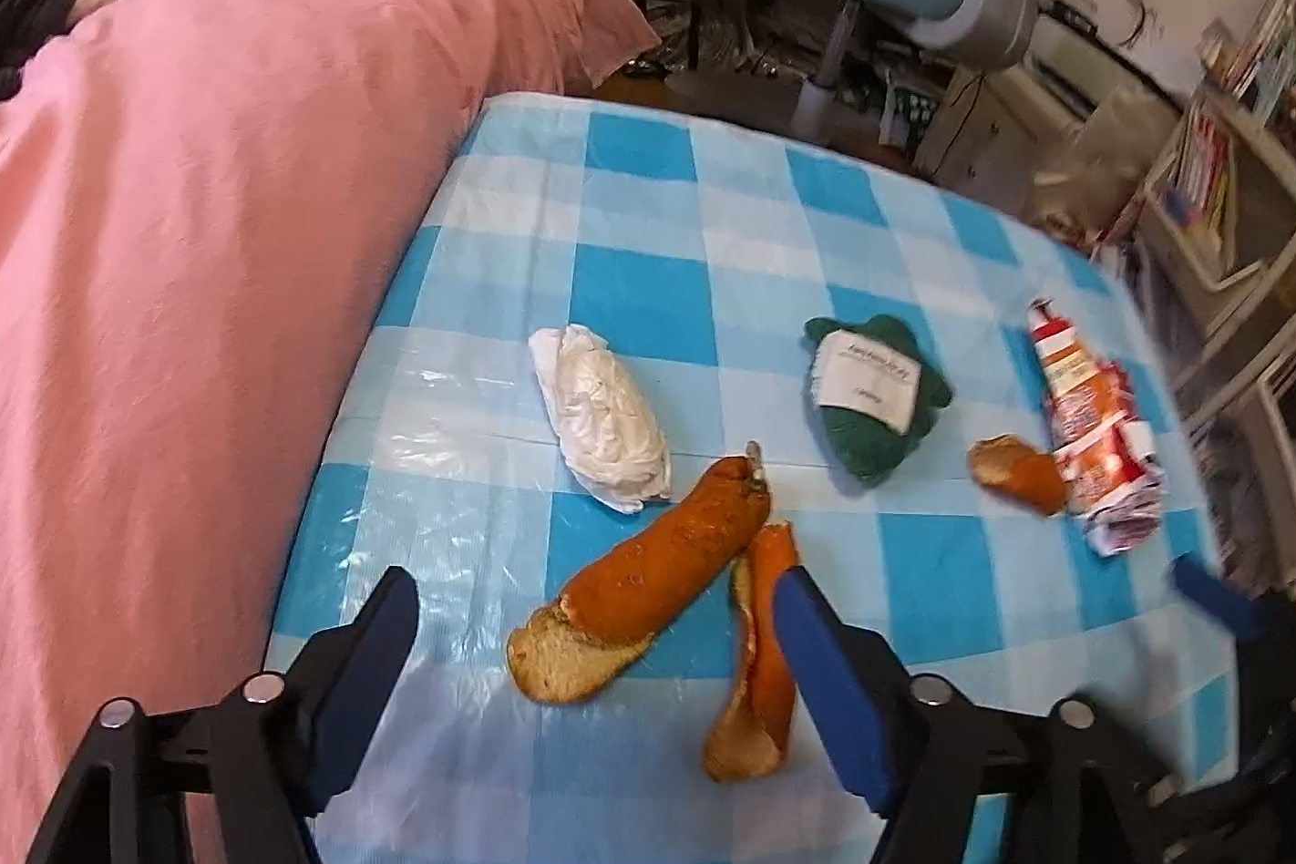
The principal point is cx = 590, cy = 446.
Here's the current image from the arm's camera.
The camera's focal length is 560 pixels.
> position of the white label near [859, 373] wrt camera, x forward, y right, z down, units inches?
(7.0, 3.7, -0.8)
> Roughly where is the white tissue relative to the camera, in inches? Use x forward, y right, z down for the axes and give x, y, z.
(6.5, 0.2, 0.1)
